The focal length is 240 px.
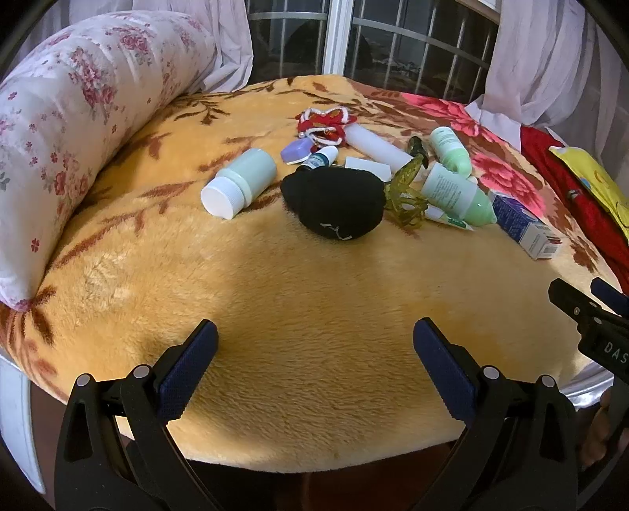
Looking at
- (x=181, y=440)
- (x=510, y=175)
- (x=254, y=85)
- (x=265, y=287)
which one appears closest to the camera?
(x=181, y=440)

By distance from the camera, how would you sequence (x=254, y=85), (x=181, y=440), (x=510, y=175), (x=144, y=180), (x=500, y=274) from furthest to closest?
(x=254, y=85)
(x=510, y=175)
(x=144, y=180)
(x=500, y=274)
(x=181, y=440)

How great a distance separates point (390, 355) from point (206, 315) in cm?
10.1

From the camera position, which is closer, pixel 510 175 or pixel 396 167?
pixel 396 167

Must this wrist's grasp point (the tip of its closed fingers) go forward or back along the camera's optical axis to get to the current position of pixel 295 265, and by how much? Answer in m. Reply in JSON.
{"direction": "forward", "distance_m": 0.022}

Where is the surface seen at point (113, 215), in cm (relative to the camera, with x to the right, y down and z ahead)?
(-19.0, -3.7, 16.5)

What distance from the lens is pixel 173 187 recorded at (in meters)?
0.21

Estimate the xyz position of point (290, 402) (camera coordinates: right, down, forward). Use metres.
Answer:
(-0.012, 0.071, 0.101)

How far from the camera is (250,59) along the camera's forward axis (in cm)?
44.0

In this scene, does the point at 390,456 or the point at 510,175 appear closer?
the point at 390,456

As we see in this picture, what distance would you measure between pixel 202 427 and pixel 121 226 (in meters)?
0.17

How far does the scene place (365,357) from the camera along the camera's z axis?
11.6 centimetres

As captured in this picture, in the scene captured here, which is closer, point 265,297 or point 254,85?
point 265,297

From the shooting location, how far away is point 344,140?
0.28 m

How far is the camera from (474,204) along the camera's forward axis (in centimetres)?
21.3

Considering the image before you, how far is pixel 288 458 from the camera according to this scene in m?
0.09

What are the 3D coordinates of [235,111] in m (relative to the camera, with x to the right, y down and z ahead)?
(-0.146, -0.261, 0.365)

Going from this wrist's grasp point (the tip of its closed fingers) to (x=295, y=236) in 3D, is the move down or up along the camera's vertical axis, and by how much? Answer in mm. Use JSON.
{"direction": "up", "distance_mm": 48}

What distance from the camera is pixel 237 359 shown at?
0.357ft

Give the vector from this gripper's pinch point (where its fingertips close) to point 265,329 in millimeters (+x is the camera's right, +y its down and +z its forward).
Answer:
(-26, 4, -9)

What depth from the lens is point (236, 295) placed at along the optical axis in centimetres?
13.1

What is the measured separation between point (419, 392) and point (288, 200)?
14.4cm

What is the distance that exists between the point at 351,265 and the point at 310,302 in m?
0.04

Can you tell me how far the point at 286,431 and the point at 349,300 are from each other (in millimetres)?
81

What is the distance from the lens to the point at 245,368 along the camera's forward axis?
107 mm

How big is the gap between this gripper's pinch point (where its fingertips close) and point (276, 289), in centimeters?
2.8

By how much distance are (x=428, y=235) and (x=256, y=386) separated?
0.17 metres
